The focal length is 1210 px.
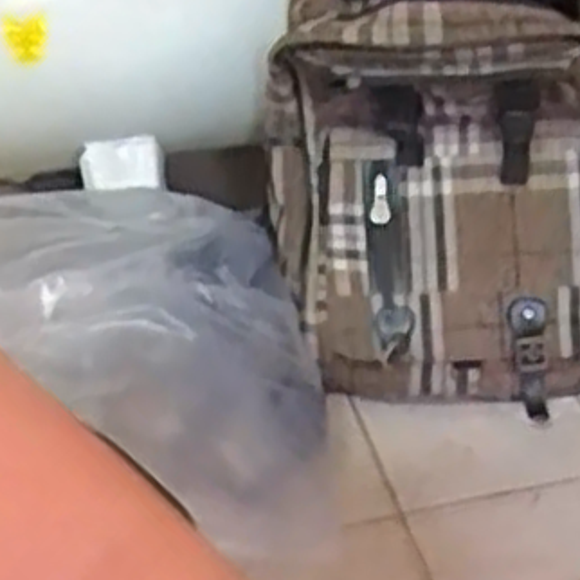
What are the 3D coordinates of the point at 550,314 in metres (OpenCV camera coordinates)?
(0.226, 0.021, 1.033)

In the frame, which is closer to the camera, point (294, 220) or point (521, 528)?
point (521, 528)

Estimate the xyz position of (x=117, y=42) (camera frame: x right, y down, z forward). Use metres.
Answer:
(-0.149, -0.217, 1.082)

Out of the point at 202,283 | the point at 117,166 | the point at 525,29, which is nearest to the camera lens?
the point at 525,29

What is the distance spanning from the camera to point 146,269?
3.267 feet

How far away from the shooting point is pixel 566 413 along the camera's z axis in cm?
103.9

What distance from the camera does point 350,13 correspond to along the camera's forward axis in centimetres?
94.7

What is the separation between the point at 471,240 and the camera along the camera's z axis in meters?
1.03

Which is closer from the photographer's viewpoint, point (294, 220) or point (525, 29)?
point (525, 29)

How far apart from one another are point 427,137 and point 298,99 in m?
0.12

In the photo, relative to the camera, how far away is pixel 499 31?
88.1 cm

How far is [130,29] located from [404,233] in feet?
0.98

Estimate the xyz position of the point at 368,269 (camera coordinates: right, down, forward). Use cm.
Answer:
(6.8, -1.8, 104.3)

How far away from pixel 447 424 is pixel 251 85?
36.5 centimetres

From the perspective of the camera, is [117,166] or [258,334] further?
[117,166]

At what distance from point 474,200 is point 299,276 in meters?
0.17

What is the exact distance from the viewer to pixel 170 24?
1.09 metres

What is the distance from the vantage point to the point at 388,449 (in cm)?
103.3

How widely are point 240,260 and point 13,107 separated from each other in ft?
0.81

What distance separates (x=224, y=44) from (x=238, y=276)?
0.777 feet

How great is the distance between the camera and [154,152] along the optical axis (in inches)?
45.33

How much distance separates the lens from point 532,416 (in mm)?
1025

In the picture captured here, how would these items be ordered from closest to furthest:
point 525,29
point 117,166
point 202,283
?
point 525,29
point 202,283
point 117,166
